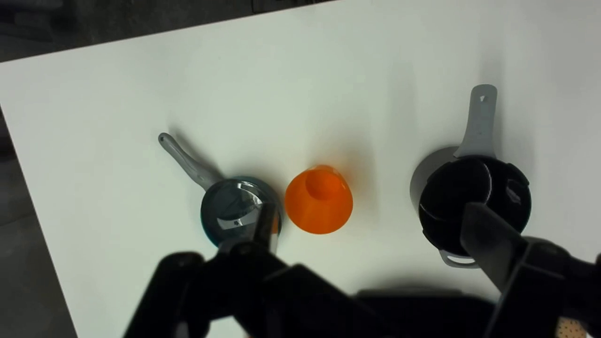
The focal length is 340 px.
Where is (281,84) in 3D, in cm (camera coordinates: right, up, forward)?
(-2.7, 11.2, 44.9)

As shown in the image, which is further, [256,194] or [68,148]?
[68,148]

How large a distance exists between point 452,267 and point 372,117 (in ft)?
0.774

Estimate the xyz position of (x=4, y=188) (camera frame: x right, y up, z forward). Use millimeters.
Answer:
(-832, -52, 966)

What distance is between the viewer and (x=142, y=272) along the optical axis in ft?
1.820

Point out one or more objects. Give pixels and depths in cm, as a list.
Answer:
- pot (450, 191): 37.7 cm
- teal pan (235, 209): 46.0 cm

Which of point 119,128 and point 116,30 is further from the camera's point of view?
point 116,30

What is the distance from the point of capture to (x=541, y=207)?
0.438 metres

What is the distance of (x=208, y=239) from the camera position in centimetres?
52.2

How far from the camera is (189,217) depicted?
517 millimetres

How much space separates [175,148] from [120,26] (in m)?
1.114

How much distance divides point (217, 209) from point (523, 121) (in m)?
0.403

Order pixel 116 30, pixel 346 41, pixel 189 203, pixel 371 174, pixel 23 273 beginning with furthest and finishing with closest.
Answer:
pixel 116 30
pixel 23 273
pixel 189 203
pixel 371 174
pixel 346 41

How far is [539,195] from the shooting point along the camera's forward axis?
434 mm

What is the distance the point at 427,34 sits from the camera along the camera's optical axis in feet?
1.341

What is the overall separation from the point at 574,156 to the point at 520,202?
128 mm

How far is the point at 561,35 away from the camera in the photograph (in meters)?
0.388

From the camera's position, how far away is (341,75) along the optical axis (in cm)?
43.6
